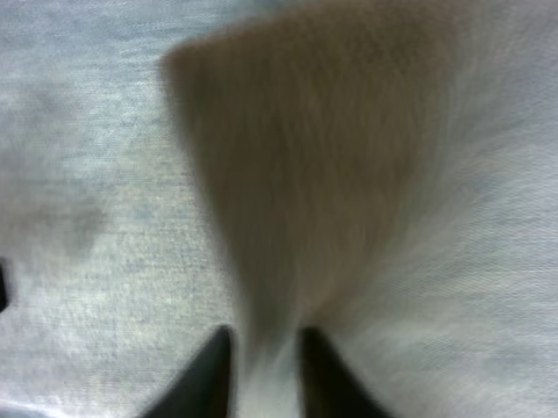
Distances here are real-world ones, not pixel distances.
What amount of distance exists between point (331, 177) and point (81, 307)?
5.48 inches

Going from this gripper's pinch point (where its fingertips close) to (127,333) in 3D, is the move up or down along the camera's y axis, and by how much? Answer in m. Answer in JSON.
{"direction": "down", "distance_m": 0.028}

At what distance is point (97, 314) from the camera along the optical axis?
184mm

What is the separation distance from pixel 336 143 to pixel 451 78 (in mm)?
43

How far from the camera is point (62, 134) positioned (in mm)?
155

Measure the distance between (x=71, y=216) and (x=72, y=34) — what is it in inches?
3.04

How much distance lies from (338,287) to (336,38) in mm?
95

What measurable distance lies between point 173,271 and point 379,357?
0.10 m

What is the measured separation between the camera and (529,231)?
0.14 meters

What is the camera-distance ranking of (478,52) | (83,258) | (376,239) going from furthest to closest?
(83,258) > (376,239) > (478,52)

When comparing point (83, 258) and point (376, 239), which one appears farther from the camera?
point (83, 258)

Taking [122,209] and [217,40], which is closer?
[217,40]

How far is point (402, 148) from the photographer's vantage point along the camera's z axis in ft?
0.45

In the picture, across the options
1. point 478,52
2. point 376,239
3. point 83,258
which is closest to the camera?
point 478,52

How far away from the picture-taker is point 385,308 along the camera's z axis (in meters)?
0.16

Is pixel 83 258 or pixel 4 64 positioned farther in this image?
pixel 83 258

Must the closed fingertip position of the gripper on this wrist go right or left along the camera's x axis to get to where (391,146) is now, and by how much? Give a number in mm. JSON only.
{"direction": "right", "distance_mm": 44}

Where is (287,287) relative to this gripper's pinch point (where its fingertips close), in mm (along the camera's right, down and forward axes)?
(7, -1, 67)

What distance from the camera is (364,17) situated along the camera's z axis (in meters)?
0.12

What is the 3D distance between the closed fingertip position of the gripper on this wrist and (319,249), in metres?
0.07

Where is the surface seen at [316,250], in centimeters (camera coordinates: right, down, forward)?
(1.5, 1.7, 15.4)

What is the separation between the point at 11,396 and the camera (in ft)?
0.70

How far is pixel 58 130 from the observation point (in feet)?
0.51

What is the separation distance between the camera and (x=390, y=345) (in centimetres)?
16.3

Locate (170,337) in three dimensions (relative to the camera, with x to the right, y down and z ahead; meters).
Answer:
(-0.053, 0.063, 0.181)

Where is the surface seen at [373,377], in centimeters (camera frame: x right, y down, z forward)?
(4.2, 7.6, 17.0)

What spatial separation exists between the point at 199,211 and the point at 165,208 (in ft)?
0.05
